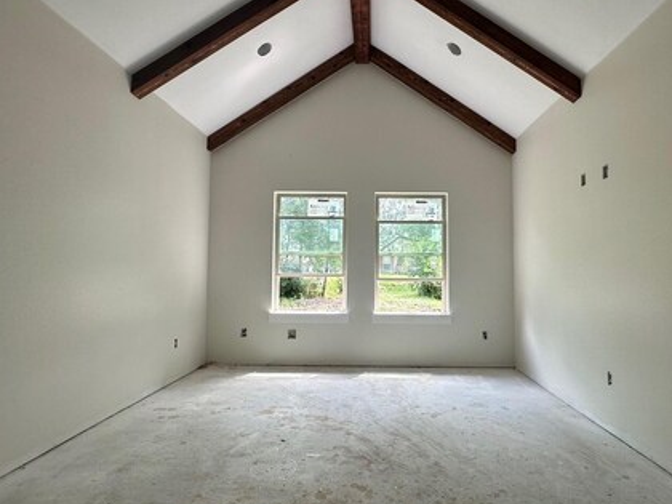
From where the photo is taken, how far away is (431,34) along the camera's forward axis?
431 centimetres

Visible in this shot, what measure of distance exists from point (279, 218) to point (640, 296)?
166 inches

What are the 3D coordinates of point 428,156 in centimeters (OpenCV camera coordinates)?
(126, -129, 544)

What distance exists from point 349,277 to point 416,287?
0.91 meters

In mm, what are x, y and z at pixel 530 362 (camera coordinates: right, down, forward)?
(2281, 1286, 4614)

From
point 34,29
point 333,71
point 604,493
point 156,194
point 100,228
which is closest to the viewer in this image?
point 604,493

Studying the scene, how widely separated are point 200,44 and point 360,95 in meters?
2.33

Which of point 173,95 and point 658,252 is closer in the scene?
point 658,252

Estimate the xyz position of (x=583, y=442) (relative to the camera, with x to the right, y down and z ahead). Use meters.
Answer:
(1.76, 1.35, 2.77)

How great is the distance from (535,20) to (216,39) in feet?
9.18

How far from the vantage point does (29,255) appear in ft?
9.06

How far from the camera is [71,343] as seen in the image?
311 cm

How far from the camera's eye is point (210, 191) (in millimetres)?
5618

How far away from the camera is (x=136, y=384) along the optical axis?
395 centimetres

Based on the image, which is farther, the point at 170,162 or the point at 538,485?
the point at 170,162

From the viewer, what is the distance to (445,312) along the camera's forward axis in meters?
5.33

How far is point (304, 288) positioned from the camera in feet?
18.3

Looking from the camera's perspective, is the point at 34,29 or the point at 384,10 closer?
the point at 34,29

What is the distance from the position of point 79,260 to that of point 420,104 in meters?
4.30

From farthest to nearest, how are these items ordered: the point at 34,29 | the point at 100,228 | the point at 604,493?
the point at 100,228
the point at 34,29
the point at 604,493

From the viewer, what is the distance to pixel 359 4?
4.39m

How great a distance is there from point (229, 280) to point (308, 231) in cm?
121

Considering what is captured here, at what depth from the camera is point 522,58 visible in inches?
141
